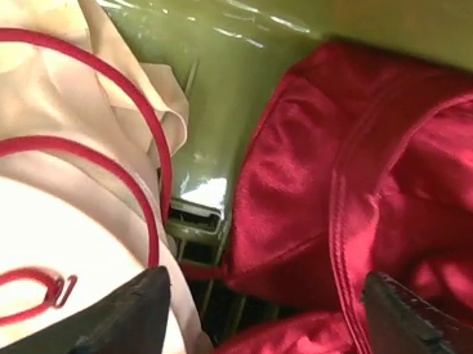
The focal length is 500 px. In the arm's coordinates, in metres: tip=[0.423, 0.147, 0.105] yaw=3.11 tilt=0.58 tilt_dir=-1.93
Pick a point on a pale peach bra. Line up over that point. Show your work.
Pale peach bra: at (16, 222)
Going straight down, the gripper lands at: (243, 222)
Error right in the picture ≈ -0.074 m
Error up in the picture ≈ 0.013 m
Picture right, in the arm's axes = (cos(yaw), sin(yaw)) = (cos(3.11), sin(3.11)) = (-1.000, 0.032)
Picture up, in the arm's axes = (-sin(yaw), cos(yaw)) = (-0.032, -1.000)
Move = error right × picture right + error up × picture up = -0.074 × (-1.000, 0.032) + 0.013 × (-0.032, -1.000) = (0.074, -0.015) m
Goal = tip + move = (0.423, 0.147) + (0.074, -0.015) = (0.497, 0.132) m
Distance to move = √(0.074² + (-0.015)²) = 0.076 m
Lined up to begin with (within 0.02 m)? 0.076 ≥ 0.02, so no
